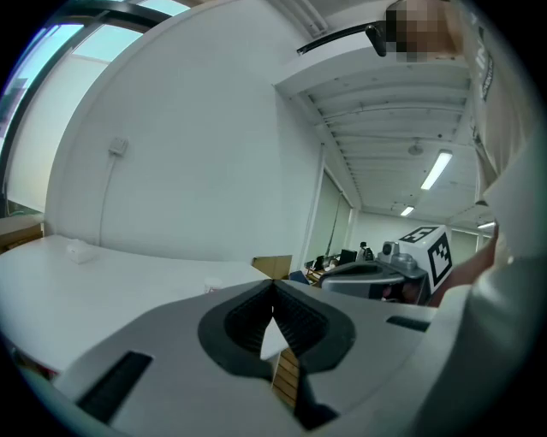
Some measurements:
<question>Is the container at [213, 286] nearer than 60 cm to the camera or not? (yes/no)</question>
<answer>yes</answer>
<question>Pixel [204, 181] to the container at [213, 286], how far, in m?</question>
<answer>0.608 m</answer>
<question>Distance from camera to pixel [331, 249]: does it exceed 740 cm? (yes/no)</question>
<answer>no</answer>
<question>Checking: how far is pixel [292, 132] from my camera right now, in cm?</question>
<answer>121.6 cm</answer>
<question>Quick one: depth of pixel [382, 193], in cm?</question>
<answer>294.6 cm</answer>
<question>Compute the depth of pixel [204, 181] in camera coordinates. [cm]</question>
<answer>71.1 cm</answer>
